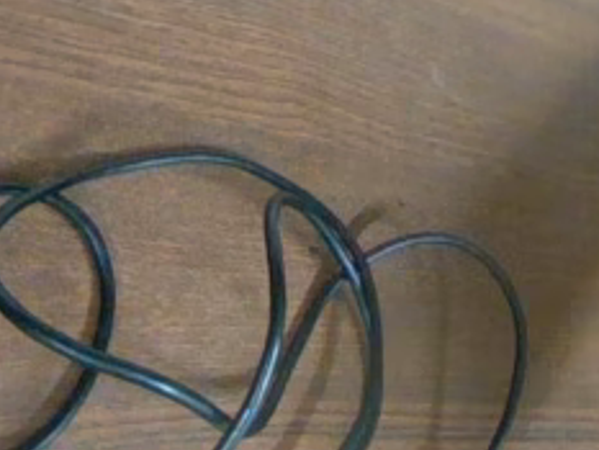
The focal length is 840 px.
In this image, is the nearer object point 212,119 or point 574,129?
point 212,119

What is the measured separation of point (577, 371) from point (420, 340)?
0.120 m

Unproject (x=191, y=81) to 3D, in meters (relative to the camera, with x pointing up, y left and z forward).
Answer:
(0.067, 0.049, 0.393)

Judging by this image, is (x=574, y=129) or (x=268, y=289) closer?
(x=268, y=289)

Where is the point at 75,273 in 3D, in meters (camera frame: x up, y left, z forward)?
(-0.019, 0.086, 0.343)

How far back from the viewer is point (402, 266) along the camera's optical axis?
433mm

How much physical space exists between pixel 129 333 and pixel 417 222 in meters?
0.169

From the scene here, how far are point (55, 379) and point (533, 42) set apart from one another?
37.2 cm

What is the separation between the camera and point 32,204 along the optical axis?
34.1 cm

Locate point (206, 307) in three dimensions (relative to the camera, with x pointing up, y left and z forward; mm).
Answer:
(-35, 38, 369)

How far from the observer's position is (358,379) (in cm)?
40.2

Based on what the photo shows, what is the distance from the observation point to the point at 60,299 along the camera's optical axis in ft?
1.106

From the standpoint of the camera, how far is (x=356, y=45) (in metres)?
0.454

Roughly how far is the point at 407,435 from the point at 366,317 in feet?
0.203

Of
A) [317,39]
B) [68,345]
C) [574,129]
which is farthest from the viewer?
[574,129]

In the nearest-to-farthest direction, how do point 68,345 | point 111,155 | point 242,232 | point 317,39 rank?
1. point 68,345
2. point 111,155
3. point 242,232
4. point 317,39

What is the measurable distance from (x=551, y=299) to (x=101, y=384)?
27.1 centimetres

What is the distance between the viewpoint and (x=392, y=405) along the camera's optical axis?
1.337ft

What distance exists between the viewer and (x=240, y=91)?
0.406 metres

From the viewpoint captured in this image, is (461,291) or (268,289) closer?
(268,289)

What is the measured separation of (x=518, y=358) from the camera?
45.0cm

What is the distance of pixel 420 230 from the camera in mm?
446

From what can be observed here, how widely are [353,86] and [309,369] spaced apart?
0.503 feet
